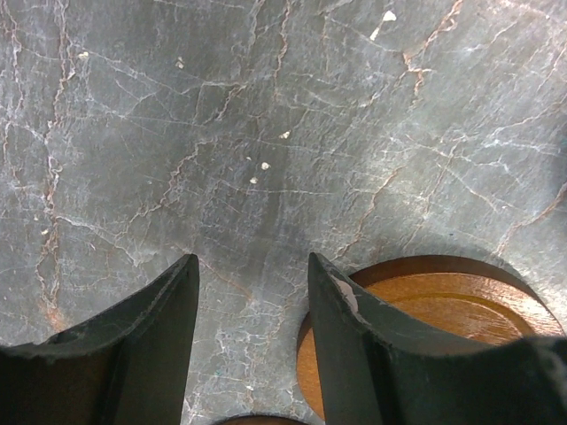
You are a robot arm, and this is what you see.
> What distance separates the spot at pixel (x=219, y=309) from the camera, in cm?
17.2 centimeters.
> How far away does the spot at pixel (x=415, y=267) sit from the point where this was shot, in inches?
5.8 inches.
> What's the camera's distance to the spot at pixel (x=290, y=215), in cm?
14.8 centimeters.
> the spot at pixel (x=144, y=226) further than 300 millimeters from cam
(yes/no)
No.
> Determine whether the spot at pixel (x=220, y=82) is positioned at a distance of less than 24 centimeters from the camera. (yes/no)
Yes.
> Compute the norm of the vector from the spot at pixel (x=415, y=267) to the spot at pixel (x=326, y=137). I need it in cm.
6.0 centimeters.
